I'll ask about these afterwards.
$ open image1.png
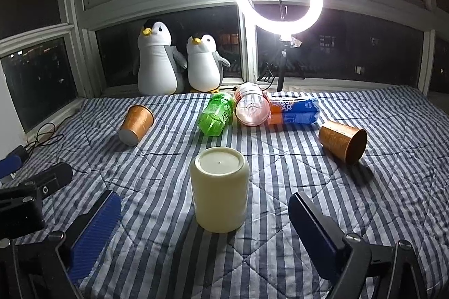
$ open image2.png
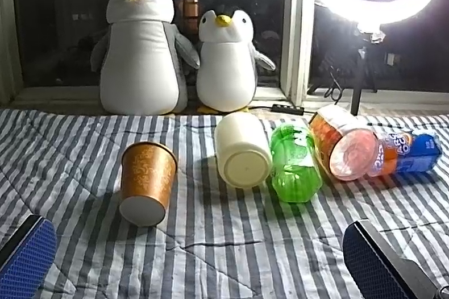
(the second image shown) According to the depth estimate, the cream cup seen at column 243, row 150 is 44.6 centimeters from the camera.
